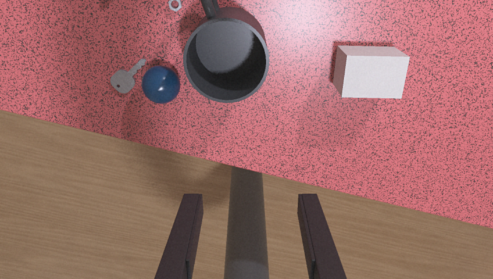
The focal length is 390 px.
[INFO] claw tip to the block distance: 29.7 cm
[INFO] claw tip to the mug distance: 31.2 cm
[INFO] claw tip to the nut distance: 32.1 cm
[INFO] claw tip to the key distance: 34.4 cm
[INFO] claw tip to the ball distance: 29.2 cm
